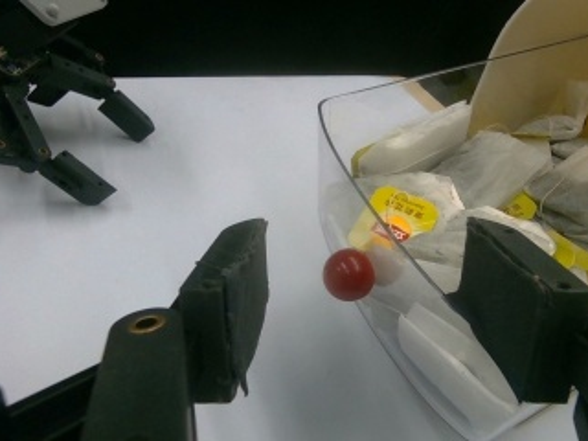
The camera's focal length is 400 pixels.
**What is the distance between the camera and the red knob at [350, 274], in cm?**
11 cm

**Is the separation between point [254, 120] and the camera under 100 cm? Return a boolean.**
true

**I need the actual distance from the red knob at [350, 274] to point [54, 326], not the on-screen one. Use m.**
0.19 m

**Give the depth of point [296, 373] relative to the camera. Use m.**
0.22 m

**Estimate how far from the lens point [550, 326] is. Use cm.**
7 cm

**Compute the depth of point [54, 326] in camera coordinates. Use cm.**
22 cm

